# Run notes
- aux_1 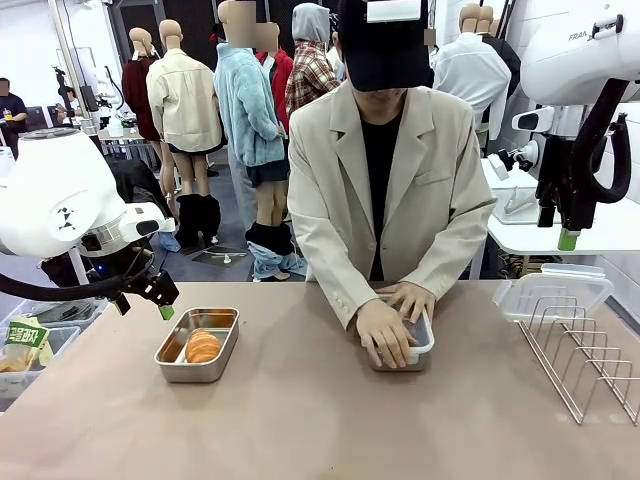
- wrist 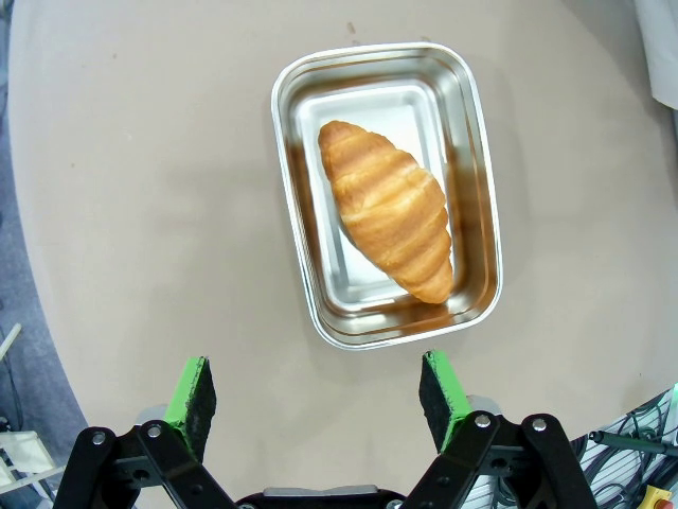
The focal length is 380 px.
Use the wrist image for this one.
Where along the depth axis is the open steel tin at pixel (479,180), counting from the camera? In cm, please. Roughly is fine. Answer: 25
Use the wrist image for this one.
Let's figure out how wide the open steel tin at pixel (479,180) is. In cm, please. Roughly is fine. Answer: 14
